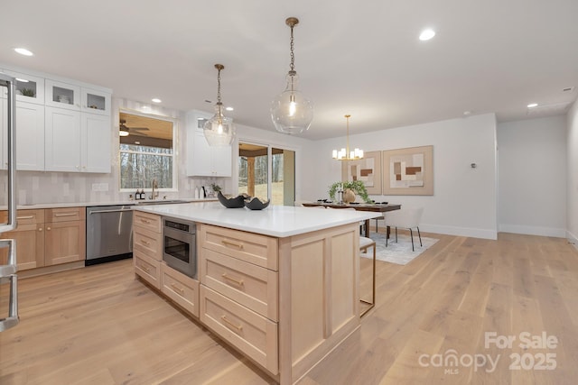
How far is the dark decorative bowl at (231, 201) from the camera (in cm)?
255.9
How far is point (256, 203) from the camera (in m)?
2.342
